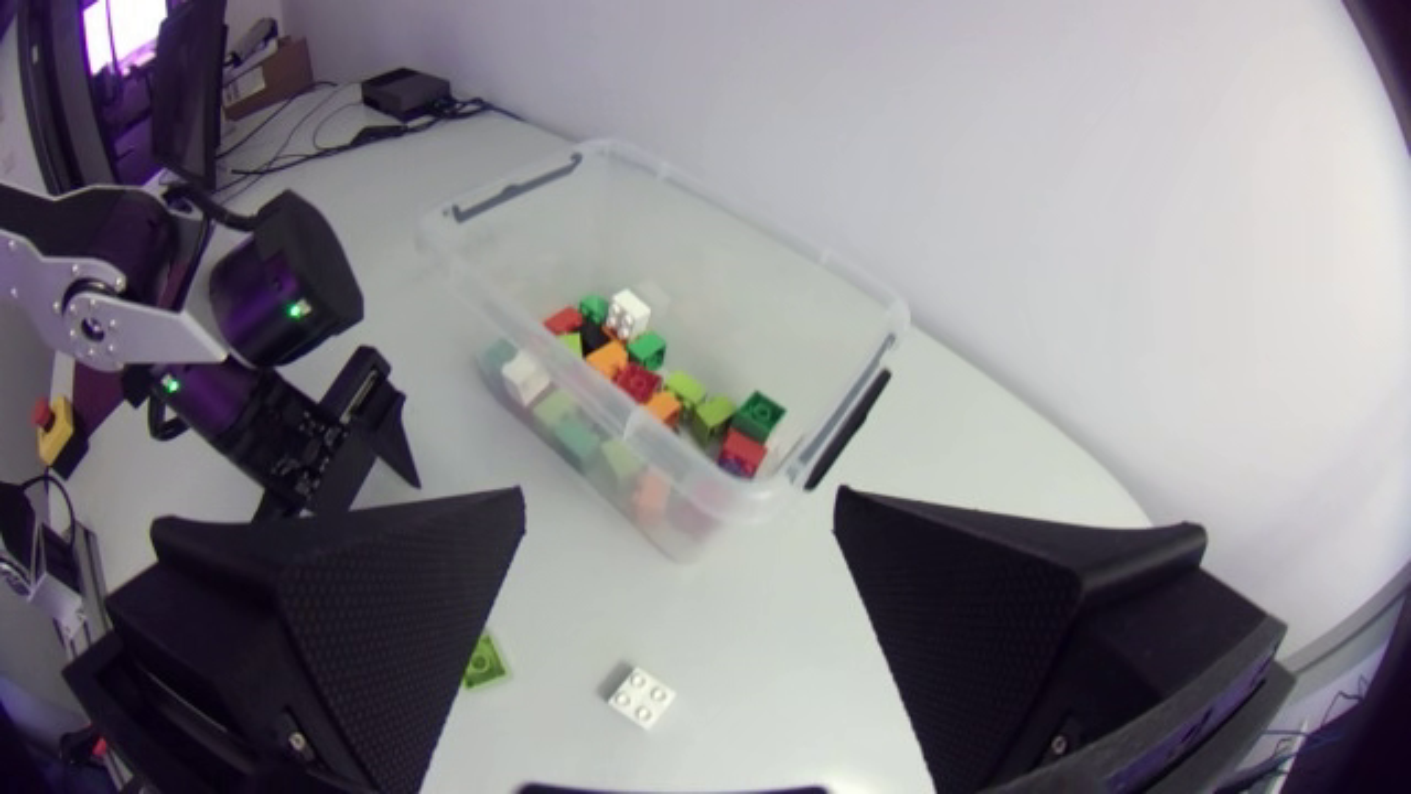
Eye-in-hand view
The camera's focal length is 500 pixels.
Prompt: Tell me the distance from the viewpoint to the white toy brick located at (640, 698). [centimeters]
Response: 26.5

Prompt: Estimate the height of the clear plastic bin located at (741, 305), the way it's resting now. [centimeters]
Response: 17.7

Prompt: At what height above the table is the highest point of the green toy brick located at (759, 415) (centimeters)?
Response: 4.9

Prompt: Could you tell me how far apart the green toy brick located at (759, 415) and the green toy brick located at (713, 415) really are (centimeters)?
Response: 3.7

